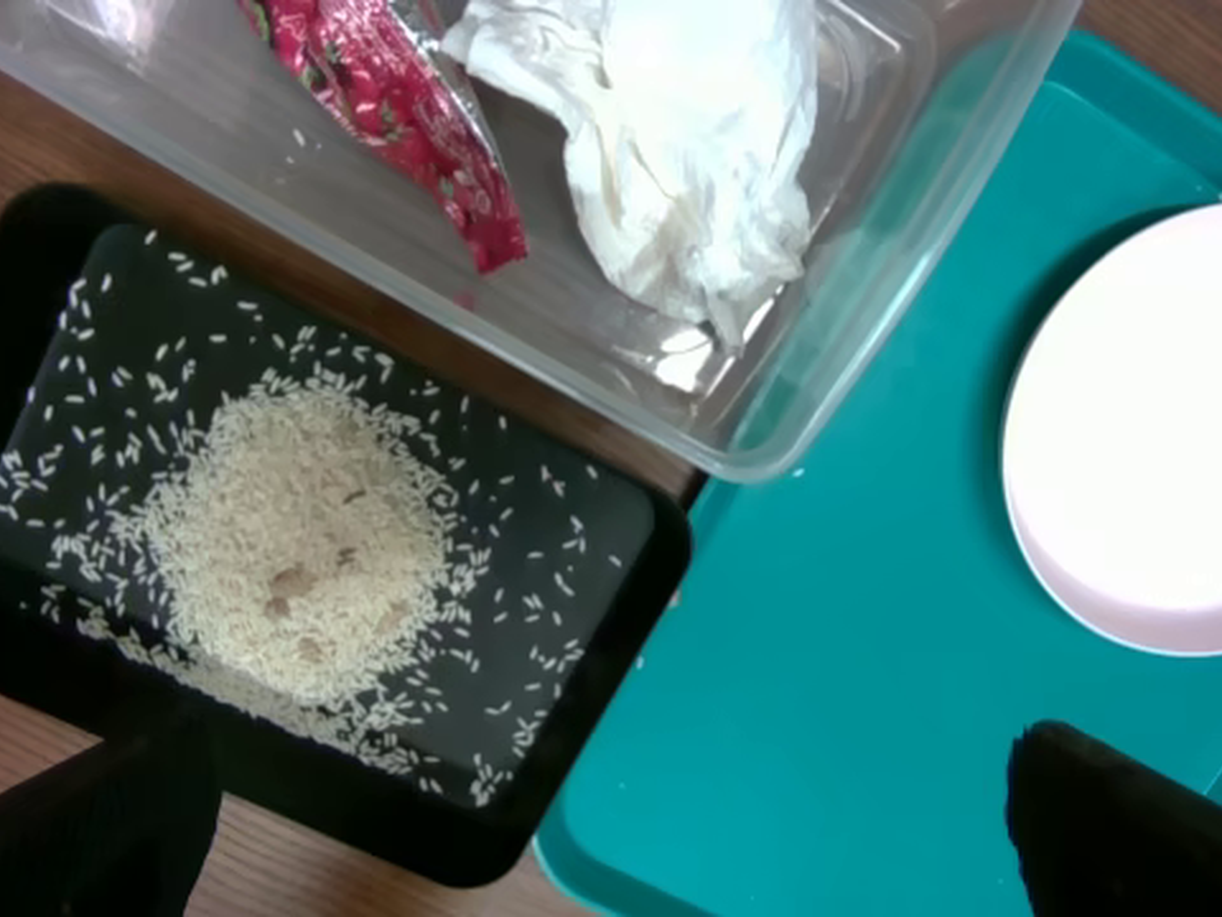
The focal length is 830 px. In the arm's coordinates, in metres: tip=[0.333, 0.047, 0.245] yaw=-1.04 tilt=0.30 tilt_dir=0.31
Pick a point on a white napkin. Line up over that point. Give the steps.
White napkin: pixel (670, 80)
Where the gripper would land: (575, 443)
Error right in the image ≈ 0.031 m
Error up in the image ≈ 0.131 m
Image right, in the arm's axes = (cos(yaw), sin(yaw)) = (cos(-1.04), sin(-1.04)) = (0.506, -0.862)
Image up, in the arm's axes = (-sin(yaw), cos(yaw)) = (0.862, 0.506)
Move = error right × image right + error up × image up = 0.031 × (0.506, -0.862) + 0.131 × (0.862, 0.506) = (0.129, 0.040) m
New position = tip + move = (0.333, 0.047) + (0.129, 0.040) = (0.462, 0.087) m
Distance to move = √(0.129² + 0.040²) = 0.135 m
Lined up before moving (within 0.02 m)? 0.135 ≥ 0.02, so no
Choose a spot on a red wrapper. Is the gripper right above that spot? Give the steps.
Red wrapper: pixel (357, 47)
Where the gripper would land: (575, 443)
Error right in the image ≈ -0.075 m
Error up in the image ≈ 0.141 m
Image right, in the arm's axes = (cos(yaw), sin(yaw)) = (cos(-1.04), sin(-1.04)) = (0.506, -0.862)
Image up, in the arm's axes = (-sin(yaw), cos(yaw)) = (0.862, 0.506)
Move = error right × image right + error up × image up = -0.075 × (0.506, -0.862) + 0.141 × (0.862, 0.506) = (0.084, 0.136) m
New position = tip + move = (0.333, 0.047) + (0.084, 0.136) = (0.417, 0.183) m
Distance to move = √(0.084² + 0.136²) = 0.160 m
Lined up (within 0.02 m)? 0.160 ≥ 0.02, so no
